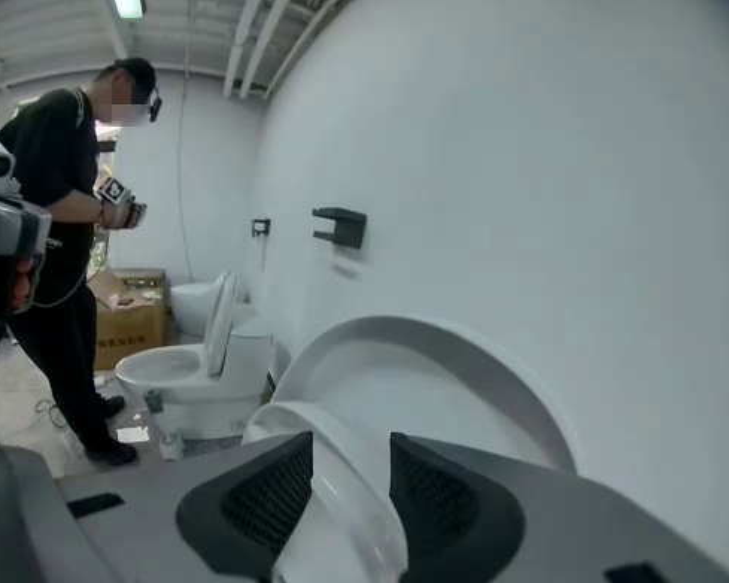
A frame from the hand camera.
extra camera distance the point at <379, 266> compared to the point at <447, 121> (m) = 0.157
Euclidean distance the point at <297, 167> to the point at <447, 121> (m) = 0.875
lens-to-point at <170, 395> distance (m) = 0.660
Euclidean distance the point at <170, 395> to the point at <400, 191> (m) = 1.076
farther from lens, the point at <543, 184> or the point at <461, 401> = point at <543, 184>
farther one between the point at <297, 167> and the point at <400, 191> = point at <297, 167>
